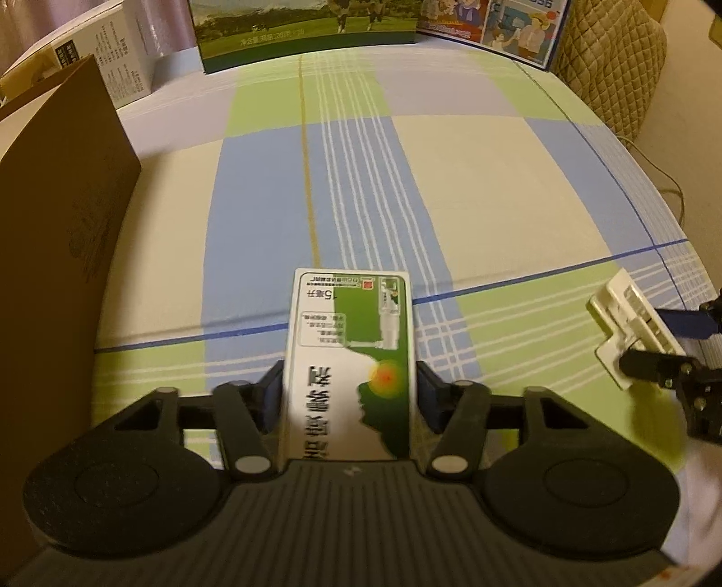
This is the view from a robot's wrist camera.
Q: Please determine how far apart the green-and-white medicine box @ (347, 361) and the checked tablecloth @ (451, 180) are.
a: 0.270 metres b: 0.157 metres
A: b
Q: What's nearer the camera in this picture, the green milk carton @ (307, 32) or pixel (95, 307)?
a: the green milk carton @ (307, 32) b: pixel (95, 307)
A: b
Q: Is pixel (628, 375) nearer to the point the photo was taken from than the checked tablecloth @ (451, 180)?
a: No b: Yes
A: b
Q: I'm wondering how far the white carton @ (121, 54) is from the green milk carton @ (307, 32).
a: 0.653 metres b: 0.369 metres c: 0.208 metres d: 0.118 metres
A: c
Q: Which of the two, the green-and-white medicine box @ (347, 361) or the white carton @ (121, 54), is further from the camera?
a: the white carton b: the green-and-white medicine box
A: a
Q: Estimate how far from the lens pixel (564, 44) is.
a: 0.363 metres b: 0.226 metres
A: a
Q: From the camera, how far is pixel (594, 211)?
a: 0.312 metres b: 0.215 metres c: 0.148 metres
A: b
